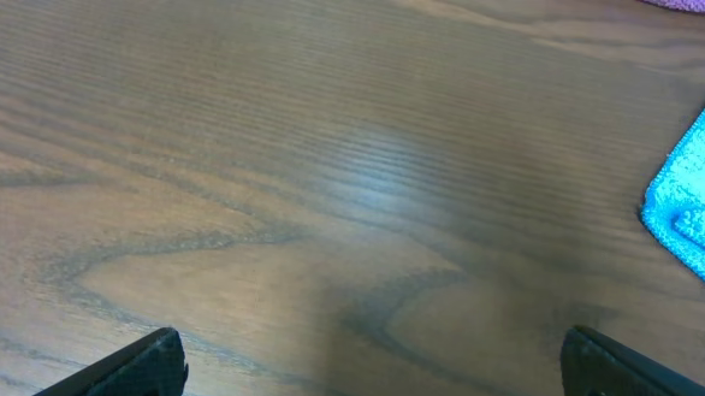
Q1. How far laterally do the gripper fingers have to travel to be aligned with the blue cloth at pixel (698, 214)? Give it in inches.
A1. Something like 7.1 inches right.

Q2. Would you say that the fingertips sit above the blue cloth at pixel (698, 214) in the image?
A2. No.

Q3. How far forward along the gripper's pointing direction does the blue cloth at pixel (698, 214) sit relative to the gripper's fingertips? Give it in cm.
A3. 12.3 centimeters along the approach axis.

